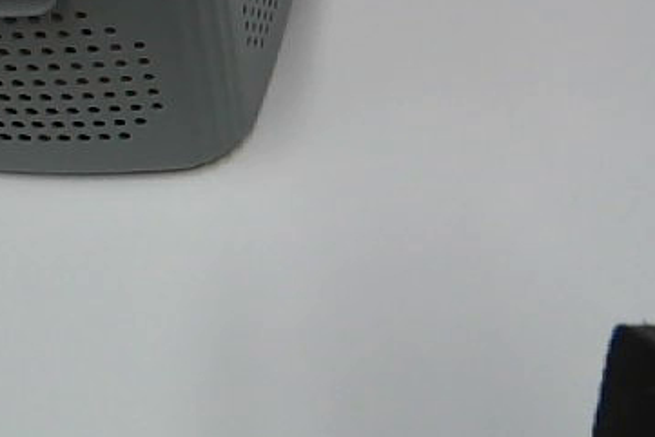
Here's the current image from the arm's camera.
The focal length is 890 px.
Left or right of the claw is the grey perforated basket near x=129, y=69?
Left.
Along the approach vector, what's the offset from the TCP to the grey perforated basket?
About 0.293 metres.
